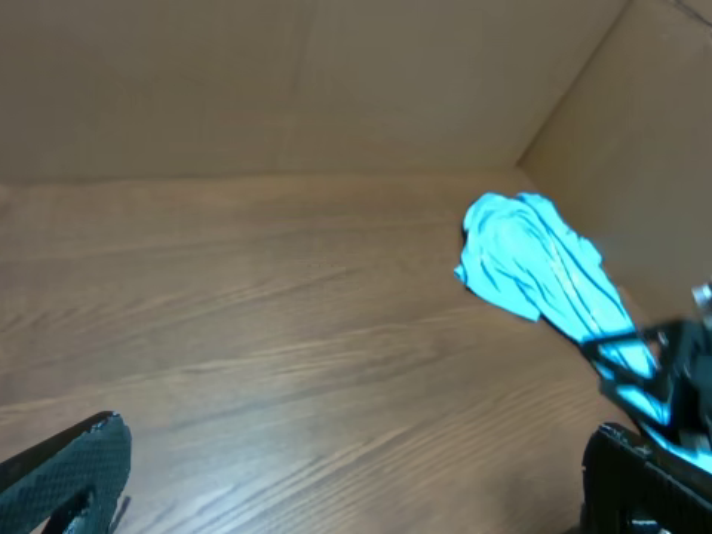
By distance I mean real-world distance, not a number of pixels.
Pixel column 156, row 367 and pixel column 543, row 459 are 563 mm apart.
The depth gap between pixel column 298, row 68 and the farther pixel column 561, row 54 is 207 mm.
Between pixel column 169, row 73 and pixel column 629, row 126, the greater distance from the camera belongs to pixel column 629, row 126.
From the lens, pixel column 156, row 367 is about 615 mm away.
